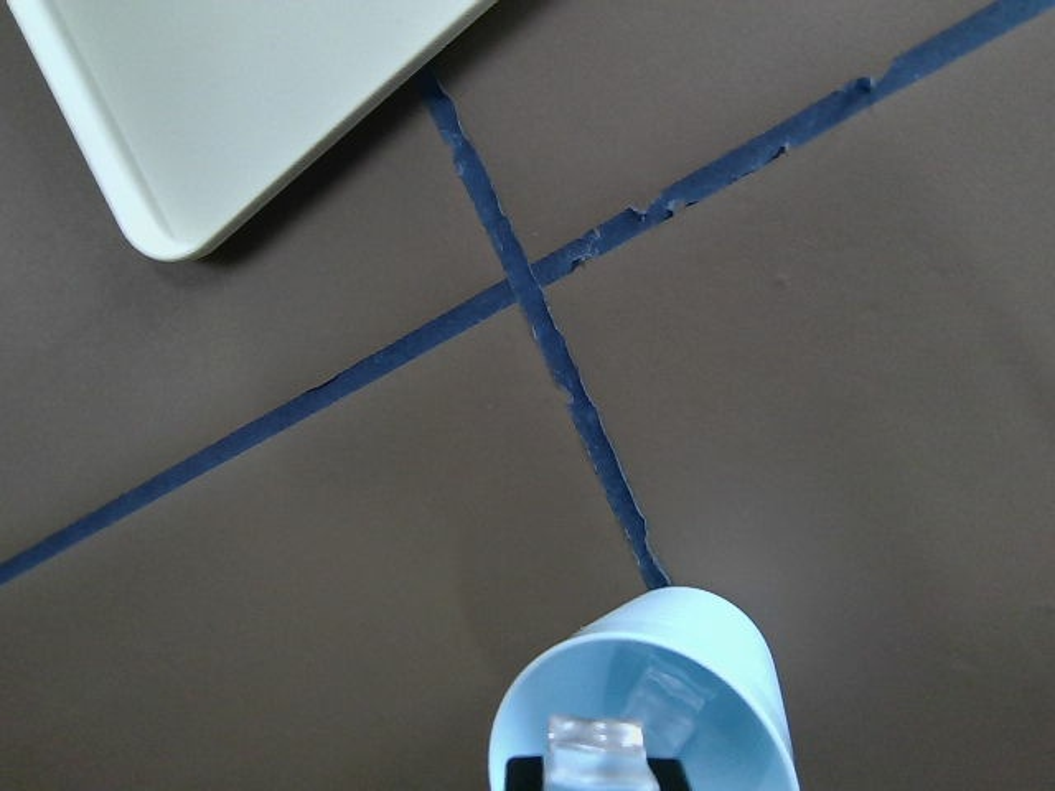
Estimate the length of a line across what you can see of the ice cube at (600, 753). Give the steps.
Actual span ≈ 1.8 cm
Edge pixels: (546, 753), (645, 753)
Span in the image = 645 − 546 = 99 px
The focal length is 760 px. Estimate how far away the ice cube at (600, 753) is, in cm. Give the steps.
Depth = focal length × actual span / span in the image = 760 × 1.8 / 99 = 13.8 cm
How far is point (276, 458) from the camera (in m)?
0.322
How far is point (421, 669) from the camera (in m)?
0.300
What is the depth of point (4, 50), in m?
0.375
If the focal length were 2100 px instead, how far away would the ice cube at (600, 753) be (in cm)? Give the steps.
Depth = focal length × actual span / span in the image = 2100 × 1.8 / 99 = 38.2 cm
